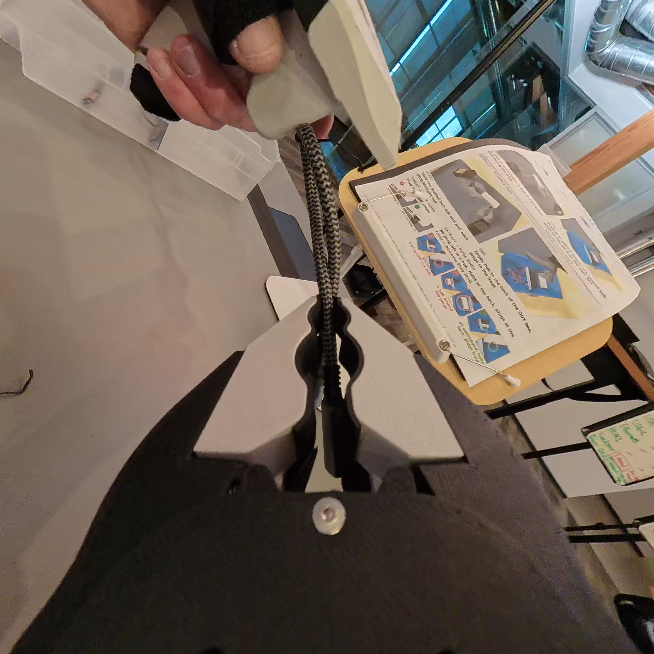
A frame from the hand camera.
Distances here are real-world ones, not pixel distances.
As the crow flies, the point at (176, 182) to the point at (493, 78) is 508.1cm.
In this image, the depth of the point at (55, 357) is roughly 20.8cm.
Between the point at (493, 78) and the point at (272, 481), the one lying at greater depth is the point at (493, 78).
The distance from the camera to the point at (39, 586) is 15.4cm.
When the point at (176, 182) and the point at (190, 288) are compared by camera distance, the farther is the point at (176, 182).
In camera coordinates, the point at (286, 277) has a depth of 45.8cm.
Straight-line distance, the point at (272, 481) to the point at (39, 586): 21.1cm.
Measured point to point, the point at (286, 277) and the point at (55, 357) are 30.5cm apart.
